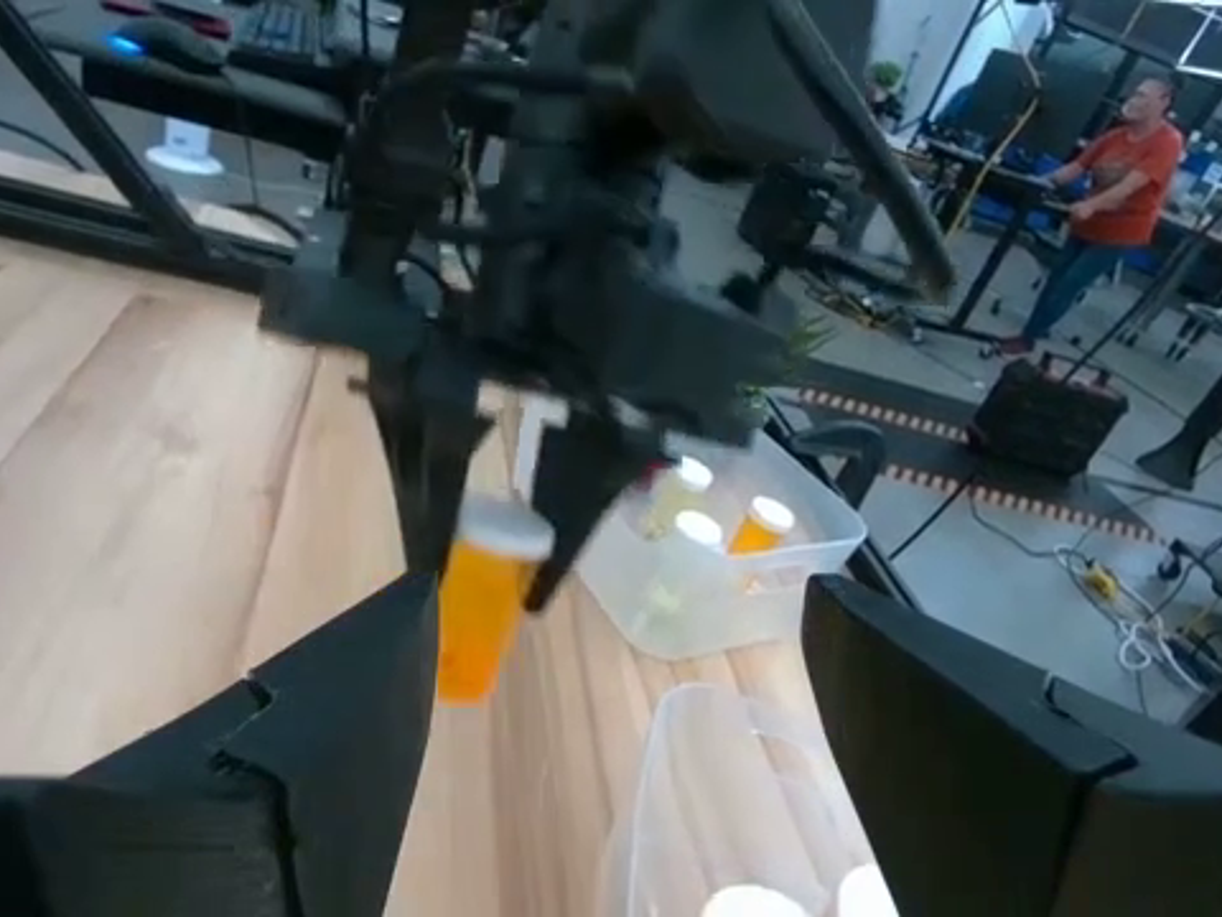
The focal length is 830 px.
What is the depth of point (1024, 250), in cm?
442.9
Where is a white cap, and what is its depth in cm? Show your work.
Position in the image: (500, 523)
Opposite edges: (460, 518), (552, 537)
Size in pixels = sqrt((552 - 460)^2 + (537 - 518)^2) = 94 px
Actual size ≈ 3.3 cm
Depth = focal length * actual size / size in pixels = 830 * 3.3 / 94 = 29.1 cm
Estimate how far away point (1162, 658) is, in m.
2.559
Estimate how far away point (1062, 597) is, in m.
2.720
